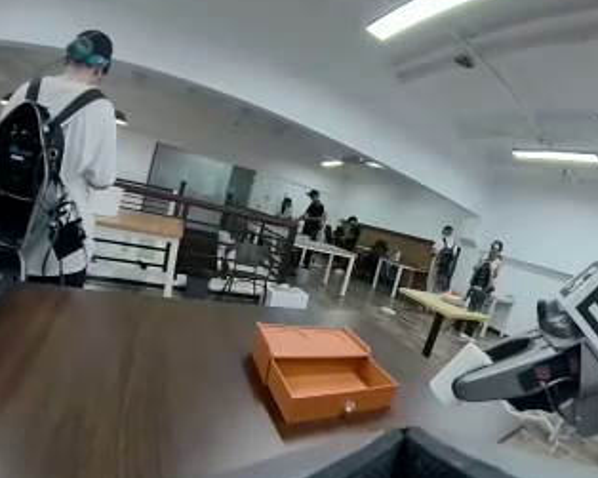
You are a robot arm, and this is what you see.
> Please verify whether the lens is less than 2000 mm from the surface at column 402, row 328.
Nope.
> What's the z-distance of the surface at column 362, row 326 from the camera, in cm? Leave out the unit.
104.6
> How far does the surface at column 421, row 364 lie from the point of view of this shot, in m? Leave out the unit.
0.786
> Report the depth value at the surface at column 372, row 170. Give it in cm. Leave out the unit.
611.2
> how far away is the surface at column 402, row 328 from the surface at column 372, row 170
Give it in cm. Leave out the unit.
367.0
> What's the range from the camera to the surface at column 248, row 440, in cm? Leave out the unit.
39.5
